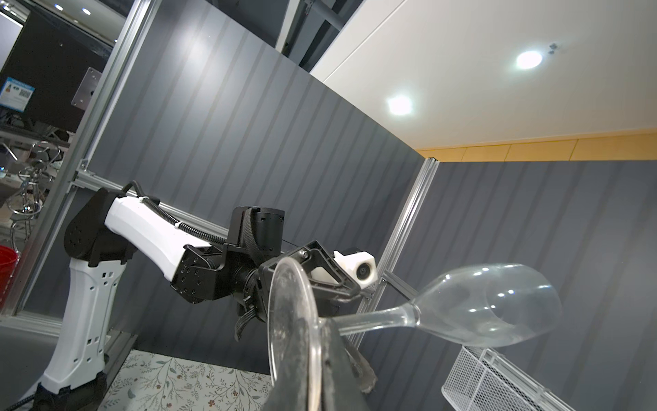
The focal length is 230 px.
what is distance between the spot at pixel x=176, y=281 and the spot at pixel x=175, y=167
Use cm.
47.1 centimeters or so.
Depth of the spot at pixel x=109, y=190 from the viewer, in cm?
Its depth is about 37.6 centimeters.
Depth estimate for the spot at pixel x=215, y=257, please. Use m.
I'd say 0.324 meters.
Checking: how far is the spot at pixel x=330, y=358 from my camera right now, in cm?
Looks like 7.1 centimeters.
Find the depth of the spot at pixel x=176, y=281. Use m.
Roughly 0.313 meters.
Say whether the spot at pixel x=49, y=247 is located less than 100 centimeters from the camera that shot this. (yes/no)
yes
